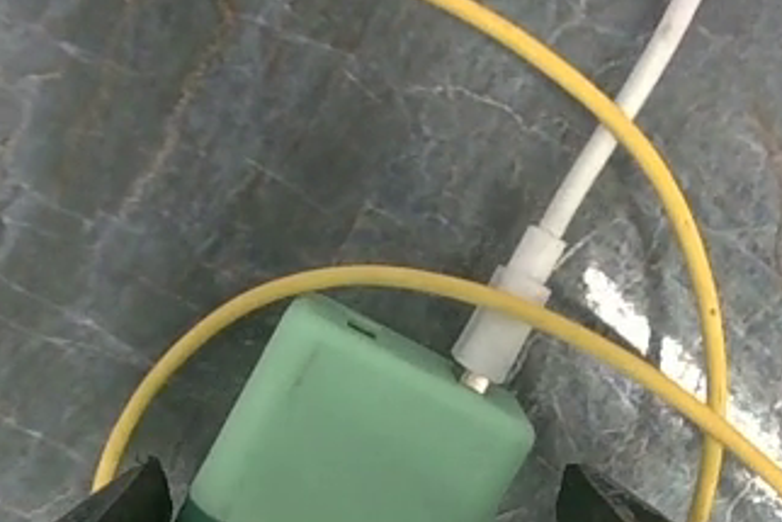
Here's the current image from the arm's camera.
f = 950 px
### Measure the sideways offset of the plug seen at (346, 494) from the jaws. I need it in cm.
0.2 centimeters left

### What's the camera depth reading for the plug seen at (346, 494)? I need it in cm.
12.7 centimeters

